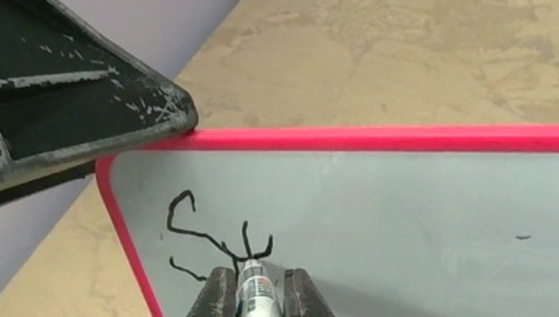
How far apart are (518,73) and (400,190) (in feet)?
1.382

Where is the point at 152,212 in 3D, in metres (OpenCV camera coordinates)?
(-0.051, 0.022, 0.237)

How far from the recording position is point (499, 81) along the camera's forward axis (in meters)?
0.558

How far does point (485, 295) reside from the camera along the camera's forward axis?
18.9 centimetres

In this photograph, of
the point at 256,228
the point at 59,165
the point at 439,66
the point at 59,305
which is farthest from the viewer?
the point at 439,66

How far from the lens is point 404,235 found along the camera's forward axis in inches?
7.60

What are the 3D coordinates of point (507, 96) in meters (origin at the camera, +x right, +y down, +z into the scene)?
(0.204, -0.054, 0.543)

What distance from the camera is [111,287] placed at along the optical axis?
0.548 meters

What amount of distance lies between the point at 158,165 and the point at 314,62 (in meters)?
0.465

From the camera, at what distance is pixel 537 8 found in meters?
0.605

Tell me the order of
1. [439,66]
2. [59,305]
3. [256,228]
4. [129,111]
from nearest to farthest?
[129,111], [256,228], [59,305], [439,66]

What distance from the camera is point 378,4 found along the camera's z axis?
0.700 m

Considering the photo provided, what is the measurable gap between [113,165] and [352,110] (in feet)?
1.288

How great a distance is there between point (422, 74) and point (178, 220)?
1.378 ft

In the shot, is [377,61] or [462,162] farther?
[377,61]

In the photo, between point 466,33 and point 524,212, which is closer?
point 524,212

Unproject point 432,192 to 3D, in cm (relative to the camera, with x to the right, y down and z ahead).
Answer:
(4.7, 1.1, 18.3)

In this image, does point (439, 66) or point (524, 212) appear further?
point (439, 66)

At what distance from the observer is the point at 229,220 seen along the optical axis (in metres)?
0.223

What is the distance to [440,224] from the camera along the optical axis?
0.186 m

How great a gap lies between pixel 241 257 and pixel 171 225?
0.103 ft

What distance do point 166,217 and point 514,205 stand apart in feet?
0.426

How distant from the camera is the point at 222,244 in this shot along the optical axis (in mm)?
231
